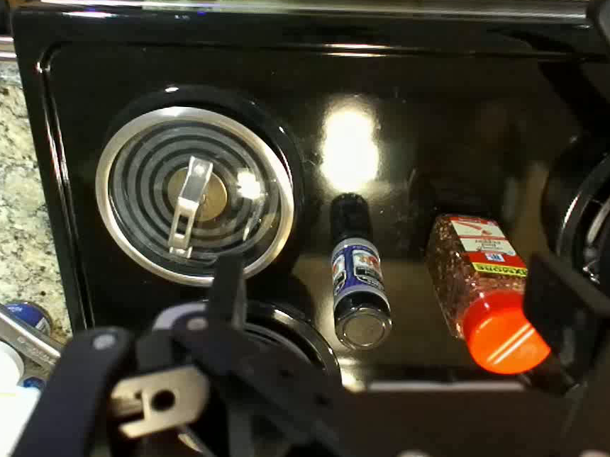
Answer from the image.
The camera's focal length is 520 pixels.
[INFO] range to the point at (355, 92): 43 cm
[INFO] the point at (513, 382) camera range: 56 cm
[INFO] 3D distance between the point at (355, 92) and the point at (412, 31): 6 cm
[INFO] the point at (412, 31) distance from lens: 40 cm
[INFO] the point at (449, 433) camera range: 9 cm
[INFO] the point at (445, 139) depth: 44 cm
[INFO] line length the point at (449, 433) to the point at (341, 427): 2 cm
[INFO] depth to the point at (341, 427): 8 cm
